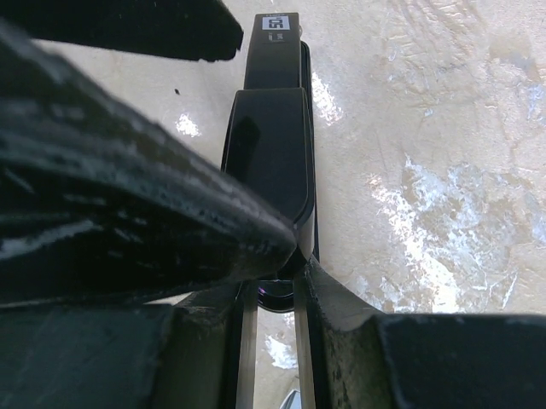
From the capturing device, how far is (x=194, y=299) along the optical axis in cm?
8.3

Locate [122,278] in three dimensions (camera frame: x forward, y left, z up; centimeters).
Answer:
(5.1, 2.4, -1.0)

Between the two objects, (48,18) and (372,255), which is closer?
(48,18)

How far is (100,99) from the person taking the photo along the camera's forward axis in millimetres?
34

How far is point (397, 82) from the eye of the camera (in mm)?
199

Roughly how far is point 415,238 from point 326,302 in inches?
5.43

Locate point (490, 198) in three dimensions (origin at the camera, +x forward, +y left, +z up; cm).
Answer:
(19.2, -12.2, 0.6)

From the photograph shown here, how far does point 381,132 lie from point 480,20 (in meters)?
0.083

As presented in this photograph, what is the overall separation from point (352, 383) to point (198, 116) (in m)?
0.205

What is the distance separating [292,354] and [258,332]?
2.5 cm

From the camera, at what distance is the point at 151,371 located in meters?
0.031

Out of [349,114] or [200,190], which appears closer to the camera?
[200,190]

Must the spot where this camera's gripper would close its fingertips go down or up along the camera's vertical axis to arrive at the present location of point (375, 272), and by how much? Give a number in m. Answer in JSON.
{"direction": "down", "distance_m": 0.020}

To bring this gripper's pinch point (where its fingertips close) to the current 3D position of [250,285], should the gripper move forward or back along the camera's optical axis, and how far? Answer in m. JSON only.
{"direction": "back", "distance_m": 0.056}

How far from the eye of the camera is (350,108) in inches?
8.00

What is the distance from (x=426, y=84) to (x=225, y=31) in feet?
0.461

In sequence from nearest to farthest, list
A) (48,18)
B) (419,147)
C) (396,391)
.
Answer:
(396,391), (48,18), (419,147)

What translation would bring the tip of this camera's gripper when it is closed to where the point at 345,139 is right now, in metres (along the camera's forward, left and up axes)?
(0.055, -0.041, 0.061)

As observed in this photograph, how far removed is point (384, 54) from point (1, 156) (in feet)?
0.689

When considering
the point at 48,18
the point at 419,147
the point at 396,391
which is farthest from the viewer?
the point at 419,147

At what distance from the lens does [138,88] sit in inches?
8.80

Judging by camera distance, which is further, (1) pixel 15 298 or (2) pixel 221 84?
(2) pixel 221 84

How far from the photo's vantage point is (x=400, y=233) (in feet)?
0.657

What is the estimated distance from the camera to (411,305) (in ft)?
0.657

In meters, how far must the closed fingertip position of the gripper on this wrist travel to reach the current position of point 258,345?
0.097

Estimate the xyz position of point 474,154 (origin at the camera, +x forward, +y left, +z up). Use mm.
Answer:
(193, -113, 32)

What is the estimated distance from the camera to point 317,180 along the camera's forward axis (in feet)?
0.680
